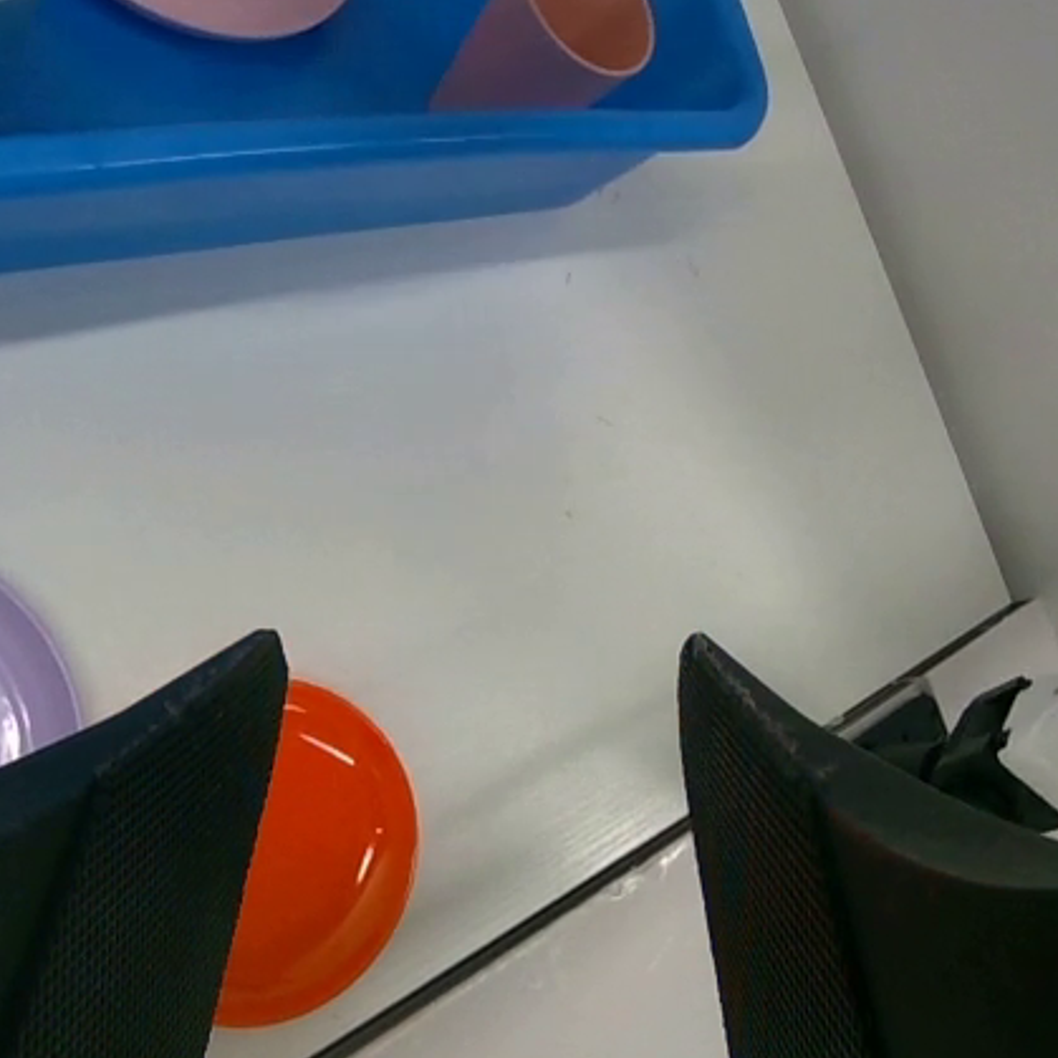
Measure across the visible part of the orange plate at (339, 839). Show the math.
Actual size ≈ 13.5 cm
Edge pixels: (298, 1017), (366, 719)
Apparent size = √((366 - 298)² + (1017 - 719)²) = 306 px
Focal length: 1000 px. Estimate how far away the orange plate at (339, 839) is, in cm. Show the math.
Distance from the camera = focal length × actual size / apparent size = 1000 × 13.5 / 306 = 44.1 cm
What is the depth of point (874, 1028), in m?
0.067
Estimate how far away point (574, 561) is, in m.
0.595
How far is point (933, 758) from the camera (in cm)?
62.0
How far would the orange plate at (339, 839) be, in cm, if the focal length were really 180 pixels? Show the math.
Distance from the camera = focal length × actual size / apparent size = 180 × 13.5 / 306 = 7.9 cm
